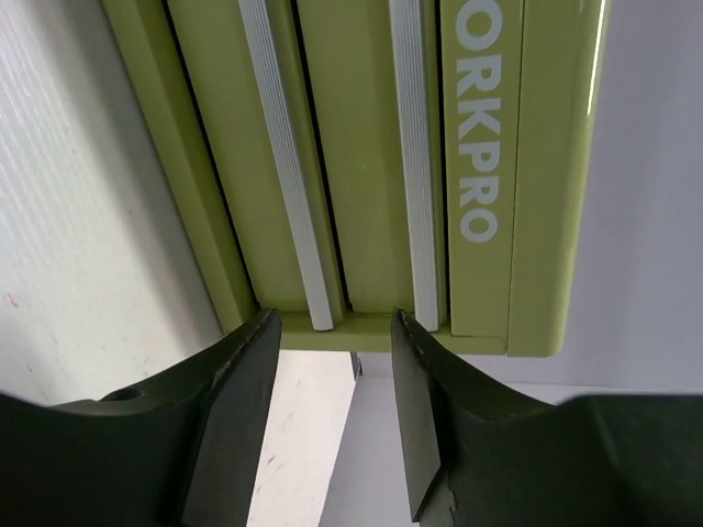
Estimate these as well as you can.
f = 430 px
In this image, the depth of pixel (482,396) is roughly eight centimetres.
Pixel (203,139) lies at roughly twenty-three centimetres from the camera.
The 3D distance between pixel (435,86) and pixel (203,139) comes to twelve centimetres.
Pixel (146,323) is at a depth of twenty-one centimetres.
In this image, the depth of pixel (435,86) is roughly eighteen centimetres.
